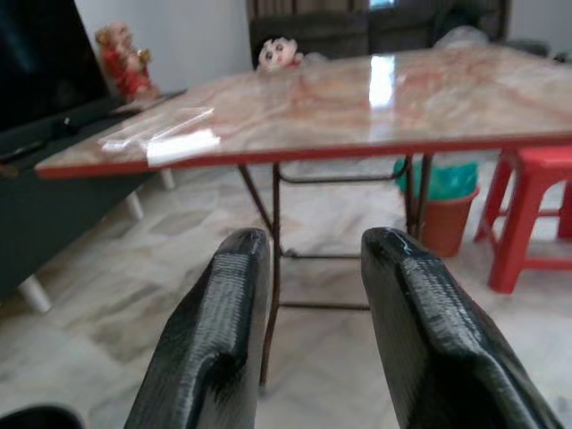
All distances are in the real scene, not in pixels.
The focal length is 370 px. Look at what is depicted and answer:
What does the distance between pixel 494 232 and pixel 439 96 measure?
0.86 m

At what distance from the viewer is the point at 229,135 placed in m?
0.55

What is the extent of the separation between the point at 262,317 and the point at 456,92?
612 millimetres

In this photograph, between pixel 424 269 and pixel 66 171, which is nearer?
pixel 424 269

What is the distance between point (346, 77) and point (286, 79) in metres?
0.18

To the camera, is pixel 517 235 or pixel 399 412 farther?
pixel 517 235

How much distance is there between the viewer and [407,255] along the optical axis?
76mm

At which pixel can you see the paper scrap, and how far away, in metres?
[184,146], 0.510 metres

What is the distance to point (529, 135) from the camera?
15.47 inches

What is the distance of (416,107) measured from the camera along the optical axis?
0.53m

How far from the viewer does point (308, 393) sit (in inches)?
35.90

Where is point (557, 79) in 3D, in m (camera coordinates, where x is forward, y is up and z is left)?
(0.577, 0.208, -0.422)

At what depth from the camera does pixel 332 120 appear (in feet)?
1.76

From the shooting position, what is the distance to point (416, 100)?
1.868 feet

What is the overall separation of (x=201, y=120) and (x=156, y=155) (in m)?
0.18

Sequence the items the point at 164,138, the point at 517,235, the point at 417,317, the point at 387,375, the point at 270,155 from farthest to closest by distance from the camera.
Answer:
the point at 517,235 > the point at 164,138 > the point at 270,155 > the point at 387,375 > the point at 417,317

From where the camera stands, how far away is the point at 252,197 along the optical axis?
3.008ft

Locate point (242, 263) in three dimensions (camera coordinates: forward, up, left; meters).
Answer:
(0.072, -0.010, 0.009)
